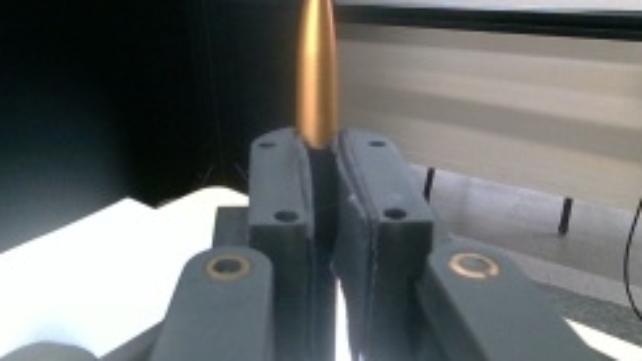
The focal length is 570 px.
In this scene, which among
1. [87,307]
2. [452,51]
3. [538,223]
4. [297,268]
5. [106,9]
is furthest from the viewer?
[538,223]

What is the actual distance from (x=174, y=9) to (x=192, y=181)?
0.466 m

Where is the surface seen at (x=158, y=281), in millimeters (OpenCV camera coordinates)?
(-118, 73, 409)

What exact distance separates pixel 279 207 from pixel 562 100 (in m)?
1.364

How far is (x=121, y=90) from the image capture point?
137.3 cm

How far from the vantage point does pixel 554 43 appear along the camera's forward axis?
1285mm

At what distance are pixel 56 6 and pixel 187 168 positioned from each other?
0.539 m

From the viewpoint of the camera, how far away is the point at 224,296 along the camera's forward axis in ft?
0.211

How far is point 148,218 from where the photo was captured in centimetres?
49.5

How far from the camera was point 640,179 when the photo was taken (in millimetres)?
1274

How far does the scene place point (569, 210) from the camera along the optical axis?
1813 millimetres

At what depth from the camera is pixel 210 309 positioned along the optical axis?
0.062 m

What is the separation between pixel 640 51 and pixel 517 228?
706 mm

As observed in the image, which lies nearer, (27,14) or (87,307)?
(87,307)

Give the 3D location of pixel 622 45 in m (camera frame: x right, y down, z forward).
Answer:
(0.610, -0.276, 1.197)

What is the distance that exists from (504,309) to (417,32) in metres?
1.494

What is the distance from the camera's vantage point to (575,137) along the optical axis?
4.363ft

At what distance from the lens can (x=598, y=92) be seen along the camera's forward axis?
126.2 cm

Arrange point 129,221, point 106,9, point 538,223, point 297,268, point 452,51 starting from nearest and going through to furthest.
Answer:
point 297,268
point 129,221
point 106,9
point 452,51
point 538,223

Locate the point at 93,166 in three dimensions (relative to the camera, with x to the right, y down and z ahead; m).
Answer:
(-0.560, -0.034, 1.355)

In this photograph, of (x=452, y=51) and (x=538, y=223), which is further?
(x=538, y=223)

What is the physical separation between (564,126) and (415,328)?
1.374 metres

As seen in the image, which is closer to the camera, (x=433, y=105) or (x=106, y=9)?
(x=106, y=9)
